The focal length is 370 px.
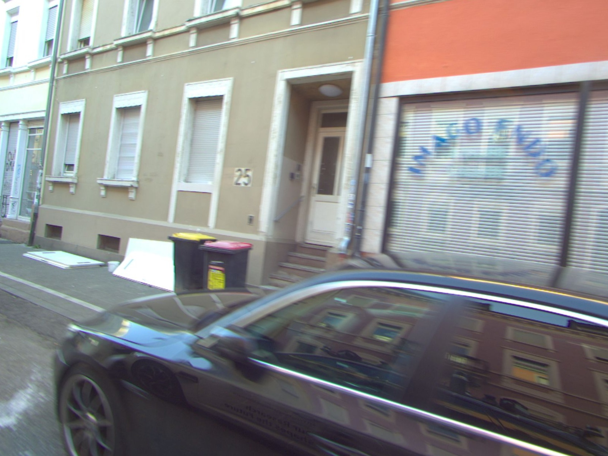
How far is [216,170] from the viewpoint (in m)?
7.18

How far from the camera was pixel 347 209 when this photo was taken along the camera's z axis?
5.76 metres

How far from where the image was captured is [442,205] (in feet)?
16.9

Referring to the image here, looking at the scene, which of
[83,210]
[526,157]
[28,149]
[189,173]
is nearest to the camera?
[526,157]

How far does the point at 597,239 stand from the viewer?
421 centimetres

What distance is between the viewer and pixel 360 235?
5484mm

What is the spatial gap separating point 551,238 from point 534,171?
2.66 ft

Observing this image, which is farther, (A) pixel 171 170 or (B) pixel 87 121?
(B) pixel 87 121

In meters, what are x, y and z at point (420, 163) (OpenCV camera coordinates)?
(1.63, -0.88, 5.28)

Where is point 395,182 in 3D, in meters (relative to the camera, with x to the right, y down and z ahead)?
(1.31, -0.63, 5.40)

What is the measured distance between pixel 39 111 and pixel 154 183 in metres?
5.91

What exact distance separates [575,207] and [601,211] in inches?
12.1

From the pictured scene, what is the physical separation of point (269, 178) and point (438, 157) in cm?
281

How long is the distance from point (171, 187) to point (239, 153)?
1897mm

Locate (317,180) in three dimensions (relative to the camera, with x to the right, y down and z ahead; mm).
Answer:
(256, -894, 7364)

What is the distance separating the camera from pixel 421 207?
5281 mm

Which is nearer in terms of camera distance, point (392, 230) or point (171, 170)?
point (392, 230)

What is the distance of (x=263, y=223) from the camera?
21.4 ft

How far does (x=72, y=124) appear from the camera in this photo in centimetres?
1054

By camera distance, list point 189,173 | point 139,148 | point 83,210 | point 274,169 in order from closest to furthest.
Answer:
1. point 274,169
2. point 189,173
3. point 139,148
4. point 83,210

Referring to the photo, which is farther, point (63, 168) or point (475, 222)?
point (63, 168)

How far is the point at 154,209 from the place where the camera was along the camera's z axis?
810cm

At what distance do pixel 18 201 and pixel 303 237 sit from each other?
1013cm
